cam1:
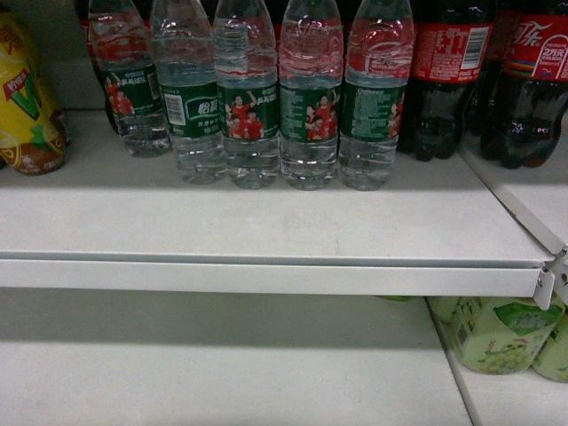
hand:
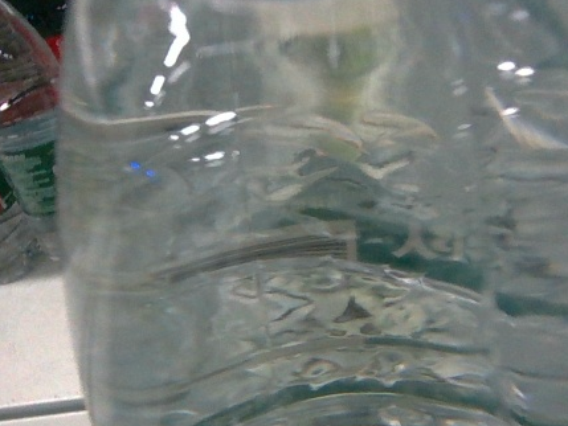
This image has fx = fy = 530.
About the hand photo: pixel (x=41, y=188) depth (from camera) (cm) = 35
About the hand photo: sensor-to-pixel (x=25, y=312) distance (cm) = 39
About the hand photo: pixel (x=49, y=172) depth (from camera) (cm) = 35
